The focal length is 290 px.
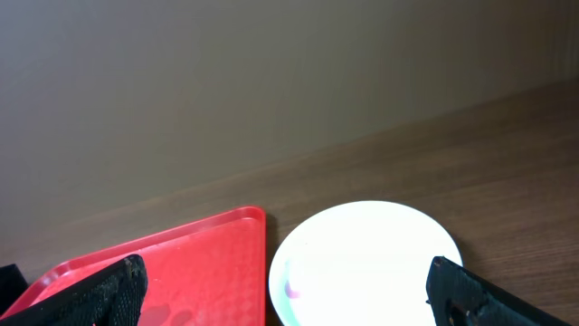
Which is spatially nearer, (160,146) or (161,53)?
(161,53)

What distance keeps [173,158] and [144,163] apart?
0.070 m

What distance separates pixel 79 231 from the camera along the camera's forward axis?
654mm

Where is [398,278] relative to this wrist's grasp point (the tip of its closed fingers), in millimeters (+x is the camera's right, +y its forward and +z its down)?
(109, 190, 79)

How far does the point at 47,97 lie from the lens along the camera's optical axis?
59.6cm

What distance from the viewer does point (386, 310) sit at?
260 millimetres

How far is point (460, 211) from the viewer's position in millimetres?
345

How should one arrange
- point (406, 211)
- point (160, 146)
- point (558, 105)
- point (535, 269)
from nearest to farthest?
1. point (535, 269)
2. point (406, 211)
3. point (558, 105)
4. point (160, 146)

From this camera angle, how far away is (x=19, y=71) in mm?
575

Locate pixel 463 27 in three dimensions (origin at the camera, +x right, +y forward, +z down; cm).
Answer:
(32.2, 52.9, -24.4)

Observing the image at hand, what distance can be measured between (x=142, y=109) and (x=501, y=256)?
0.630 m

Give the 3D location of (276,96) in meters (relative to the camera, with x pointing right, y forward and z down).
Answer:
(-0.021, 0.586, -0.130)

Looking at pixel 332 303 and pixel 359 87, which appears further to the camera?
pixel 359 87

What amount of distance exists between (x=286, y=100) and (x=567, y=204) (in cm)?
44.3

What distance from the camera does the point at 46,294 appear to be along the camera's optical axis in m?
0.461

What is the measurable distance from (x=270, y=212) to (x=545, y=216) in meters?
0.342

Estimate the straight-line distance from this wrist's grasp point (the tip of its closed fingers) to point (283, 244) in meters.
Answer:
0.260

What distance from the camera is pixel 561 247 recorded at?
0.267 m

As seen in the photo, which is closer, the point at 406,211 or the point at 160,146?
the point at 406,211

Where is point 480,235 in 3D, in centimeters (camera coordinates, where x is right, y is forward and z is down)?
(20.3, 30.5, 7.8)

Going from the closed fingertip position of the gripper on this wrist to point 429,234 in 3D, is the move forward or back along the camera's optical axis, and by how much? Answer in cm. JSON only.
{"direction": "forward", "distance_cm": 21.2}

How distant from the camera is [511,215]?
0.315 metres

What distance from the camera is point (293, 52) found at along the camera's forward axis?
21.72 inches

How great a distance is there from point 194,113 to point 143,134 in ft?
0.408

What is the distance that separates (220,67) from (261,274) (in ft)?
1.303

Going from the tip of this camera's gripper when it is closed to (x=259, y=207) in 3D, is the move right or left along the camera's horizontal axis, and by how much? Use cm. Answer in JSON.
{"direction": "left", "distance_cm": 4.4}

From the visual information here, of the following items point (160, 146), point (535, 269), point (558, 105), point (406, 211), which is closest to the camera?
point (535, 269)
